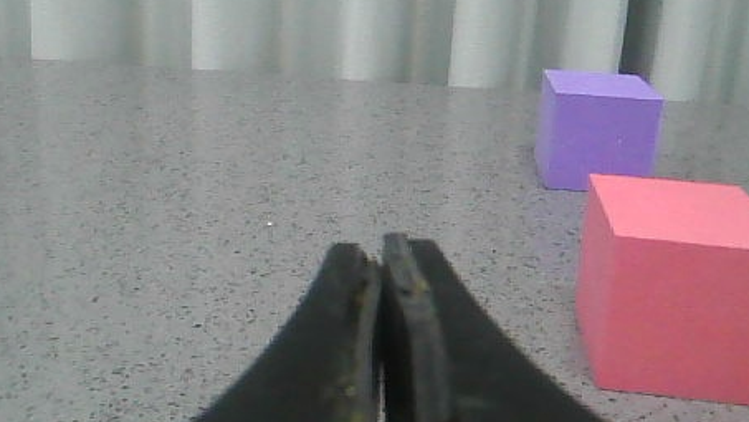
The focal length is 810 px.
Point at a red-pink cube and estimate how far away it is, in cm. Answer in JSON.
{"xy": [686, 267], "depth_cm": 27.8}
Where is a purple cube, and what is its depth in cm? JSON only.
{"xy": [599, 118], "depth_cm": 47.0}
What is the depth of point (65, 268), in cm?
36.1
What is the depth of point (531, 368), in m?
0.083
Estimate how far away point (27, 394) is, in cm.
27.5
